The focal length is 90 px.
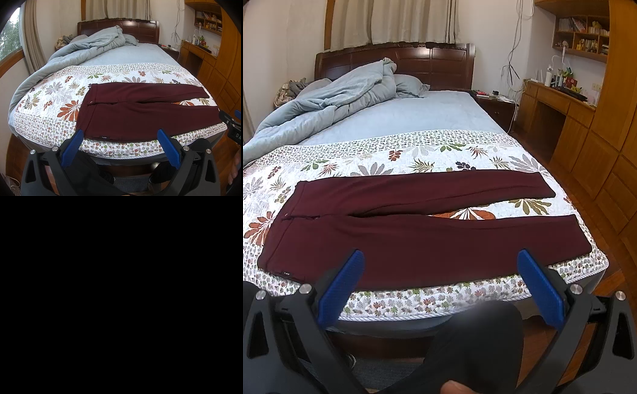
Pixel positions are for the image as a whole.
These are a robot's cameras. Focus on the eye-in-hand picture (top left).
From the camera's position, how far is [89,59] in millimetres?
1016

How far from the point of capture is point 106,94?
49.8 cm

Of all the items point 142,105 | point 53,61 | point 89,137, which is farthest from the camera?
point 53,61

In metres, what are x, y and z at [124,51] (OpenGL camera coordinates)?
(0.061, 0.721, -1.161)

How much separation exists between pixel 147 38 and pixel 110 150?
218.6cm

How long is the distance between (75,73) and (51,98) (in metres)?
0.356

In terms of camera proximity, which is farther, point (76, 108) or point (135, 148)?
point (76, 108)

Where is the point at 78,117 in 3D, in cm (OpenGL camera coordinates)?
(-18.2, -6.3, -37.5)

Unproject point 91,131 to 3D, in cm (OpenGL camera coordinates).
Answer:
(-11.1, -11.2, -33.7)

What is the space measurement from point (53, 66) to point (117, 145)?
916mm

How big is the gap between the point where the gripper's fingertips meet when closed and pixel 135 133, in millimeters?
236

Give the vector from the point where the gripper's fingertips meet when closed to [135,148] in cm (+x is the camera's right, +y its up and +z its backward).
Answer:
(5.8, -14.5, -20.1)

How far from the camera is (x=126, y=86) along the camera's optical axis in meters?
0.535

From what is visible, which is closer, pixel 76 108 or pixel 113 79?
pixel 76 108

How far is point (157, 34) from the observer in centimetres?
156.0

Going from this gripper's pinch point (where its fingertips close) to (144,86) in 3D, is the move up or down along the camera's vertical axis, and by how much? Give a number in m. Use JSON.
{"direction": "up", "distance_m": 0.135}

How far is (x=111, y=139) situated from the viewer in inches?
12.82

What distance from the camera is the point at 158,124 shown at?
14.92 inches

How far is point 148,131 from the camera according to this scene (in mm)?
354

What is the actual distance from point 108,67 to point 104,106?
1.837ft

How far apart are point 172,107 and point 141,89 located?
206mm

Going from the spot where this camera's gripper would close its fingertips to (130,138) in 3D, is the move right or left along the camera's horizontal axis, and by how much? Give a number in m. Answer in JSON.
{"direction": "right", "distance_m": 0.039}

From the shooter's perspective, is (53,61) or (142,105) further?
(53,61)

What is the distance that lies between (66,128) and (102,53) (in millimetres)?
1119

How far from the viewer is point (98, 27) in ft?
5.080

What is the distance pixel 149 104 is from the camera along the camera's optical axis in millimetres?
448

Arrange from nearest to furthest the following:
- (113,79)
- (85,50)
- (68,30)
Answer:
(113,79), (85,50), (68,30)
